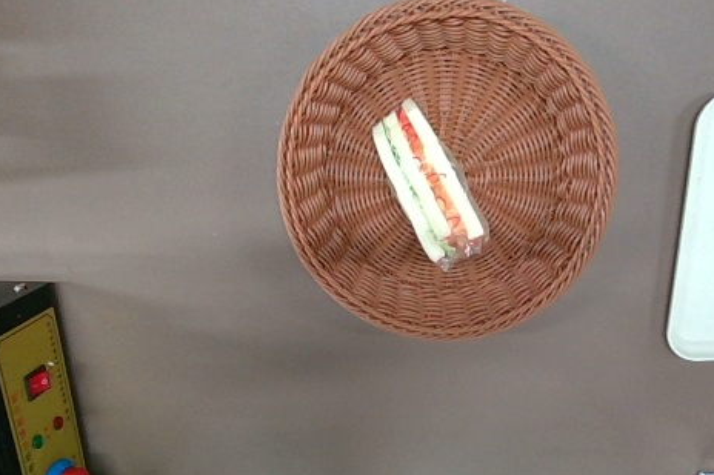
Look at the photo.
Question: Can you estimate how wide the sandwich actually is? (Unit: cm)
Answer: 5.5

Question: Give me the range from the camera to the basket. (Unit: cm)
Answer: 53.8

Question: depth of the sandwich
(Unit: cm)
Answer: 48.2

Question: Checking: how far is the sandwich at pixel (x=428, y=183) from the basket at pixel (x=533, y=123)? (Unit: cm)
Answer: 13.0

